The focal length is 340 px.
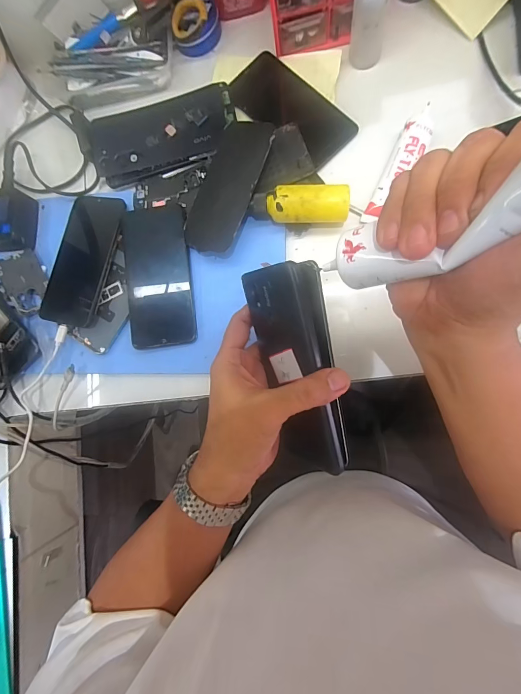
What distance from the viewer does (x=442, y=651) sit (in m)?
0.20

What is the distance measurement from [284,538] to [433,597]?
0.13 metres

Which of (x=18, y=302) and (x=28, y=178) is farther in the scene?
(x=28, y=178)

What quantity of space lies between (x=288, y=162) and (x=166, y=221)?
5.97 inches

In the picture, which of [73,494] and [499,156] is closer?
[499,156]

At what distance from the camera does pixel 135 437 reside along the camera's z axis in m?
0.68

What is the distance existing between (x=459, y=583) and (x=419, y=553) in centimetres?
3.7

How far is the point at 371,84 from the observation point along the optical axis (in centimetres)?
39.3

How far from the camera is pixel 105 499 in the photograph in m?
1.17

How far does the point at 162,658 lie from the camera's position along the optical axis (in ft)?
0.75

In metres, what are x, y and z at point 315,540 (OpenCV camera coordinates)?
(0.051, 0.180, 0.317)

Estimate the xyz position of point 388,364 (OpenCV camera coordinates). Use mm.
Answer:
(131, 18, 347)

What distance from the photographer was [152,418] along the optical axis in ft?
2.38

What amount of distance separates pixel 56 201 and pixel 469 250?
0.46m

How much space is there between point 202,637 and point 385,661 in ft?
0.40

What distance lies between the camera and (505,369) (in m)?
0.20

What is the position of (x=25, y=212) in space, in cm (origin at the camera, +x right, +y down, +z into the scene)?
(-28.2, -16.2, 40.9)

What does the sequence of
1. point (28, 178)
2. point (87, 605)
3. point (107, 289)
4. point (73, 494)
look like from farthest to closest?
point (73, 494), point (28, 178), point (107, 289), point (87, 605)

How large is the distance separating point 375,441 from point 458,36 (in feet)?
1.67

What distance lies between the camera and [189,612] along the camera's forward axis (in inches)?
10.30

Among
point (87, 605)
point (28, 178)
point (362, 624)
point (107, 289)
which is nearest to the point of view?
point (362, 624)

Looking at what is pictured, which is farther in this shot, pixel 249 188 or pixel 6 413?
pixel 6 413

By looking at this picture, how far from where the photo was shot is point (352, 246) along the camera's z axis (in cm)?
20.0
